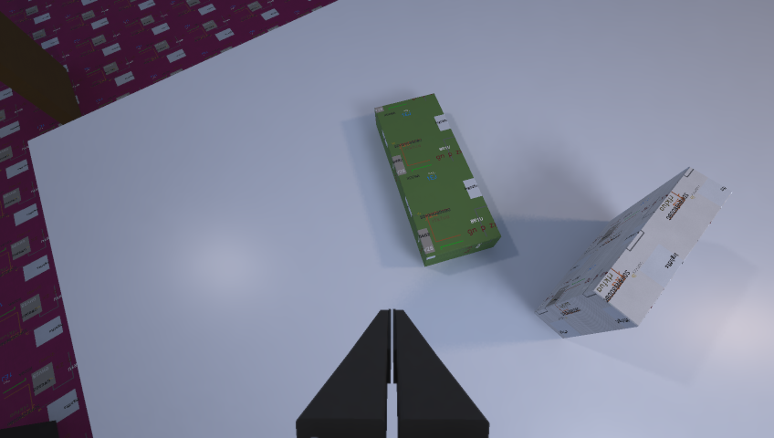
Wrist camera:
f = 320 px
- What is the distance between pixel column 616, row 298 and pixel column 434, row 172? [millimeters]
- approximately 248 mm
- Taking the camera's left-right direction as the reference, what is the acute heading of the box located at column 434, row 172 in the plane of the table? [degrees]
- approximately 74°
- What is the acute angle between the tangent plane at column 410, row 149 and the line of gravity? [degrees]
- approximately 90°
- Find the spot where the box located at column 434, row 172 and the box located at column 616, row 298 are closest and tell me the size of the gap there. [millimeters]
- approximately 88 mm
